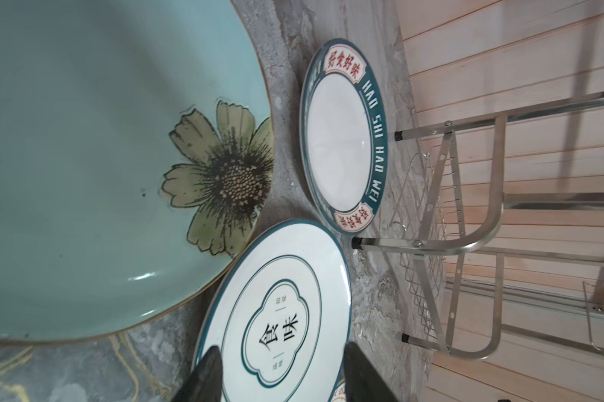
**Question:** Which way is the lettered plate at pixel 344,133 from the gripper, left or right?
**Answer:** Right

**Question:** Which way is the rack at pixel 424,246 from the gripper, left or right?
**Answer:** Right

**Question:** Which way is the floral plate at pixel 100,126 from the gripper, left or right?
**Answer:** Left

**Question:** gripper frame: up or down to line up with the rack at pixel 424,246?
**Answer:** Down

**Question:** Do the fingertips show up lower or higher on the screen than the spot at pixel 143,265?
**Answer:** Lower

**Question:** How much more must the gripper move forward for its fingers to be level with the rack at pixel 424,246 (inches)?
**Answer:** 6.8 inches

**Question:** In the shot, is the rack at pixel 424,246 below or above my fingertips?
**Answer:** Above

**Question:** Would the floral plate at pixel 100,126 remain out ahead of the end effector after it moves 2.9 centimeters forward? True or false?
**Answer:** True

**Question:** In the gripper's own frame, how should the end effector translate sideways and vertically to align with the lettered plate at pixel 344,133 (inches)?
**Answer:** Right by 2.8 inches, then up by 1.2 inches

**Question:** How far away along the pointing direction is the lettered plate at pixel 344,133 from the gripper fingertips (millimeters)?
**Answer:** 245 millimeters

